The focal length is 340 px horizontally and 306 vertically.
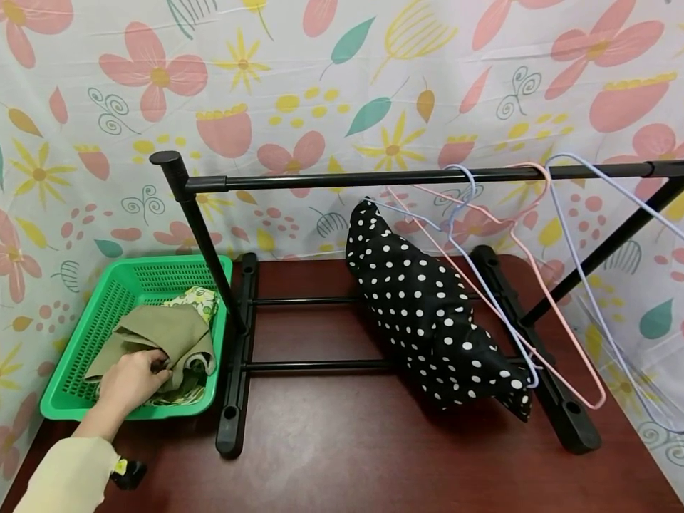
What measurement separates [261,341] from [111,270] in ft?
1.188

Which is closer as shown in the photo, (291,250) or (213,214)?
(213,214)

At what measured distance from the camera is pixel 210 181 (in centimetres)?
35.4

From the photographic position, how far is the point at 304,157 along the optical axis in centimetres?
59.3

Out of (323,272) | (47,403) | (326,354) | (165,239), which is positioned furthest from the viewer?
(323,272)

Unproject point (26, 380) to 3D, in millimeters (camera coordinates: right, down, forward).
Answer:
(-480, 211, 459)

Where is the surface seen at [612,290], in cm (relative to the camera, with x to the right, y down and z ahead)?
(49.6, 7.1, 69.6)

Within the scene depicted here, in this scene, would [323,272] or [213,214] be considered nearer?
[213,214]

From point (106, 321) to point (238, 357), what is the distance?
0.285 meters

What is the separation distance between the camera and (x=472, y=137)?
58.2cm

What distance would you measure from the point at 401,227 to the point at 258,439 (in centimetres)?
54.6

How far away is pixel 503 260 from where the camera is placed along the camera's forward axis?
2.787ft

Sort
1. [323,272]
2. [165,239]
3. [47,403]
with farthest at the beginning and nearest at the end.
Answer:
[323,272] > [165,239] > [47,403]

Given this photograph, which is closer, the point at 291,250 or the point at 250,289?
the point at 250,289

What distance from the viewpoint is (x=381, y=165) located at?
624mm

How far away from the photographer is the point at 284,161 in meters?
0.587

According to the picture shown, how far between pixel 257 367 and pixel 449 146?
555mm

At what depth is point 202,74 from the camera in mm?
455

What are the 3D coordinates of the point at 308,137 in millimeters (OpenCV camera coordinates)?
(-57, -223, 566)

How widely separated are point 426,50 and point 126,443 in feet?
2.659

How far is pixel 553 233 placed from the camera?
0.821 m

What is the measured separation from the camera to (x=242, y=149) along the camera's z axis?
0.549 metres

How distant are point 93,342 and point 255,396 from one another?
0.323 m
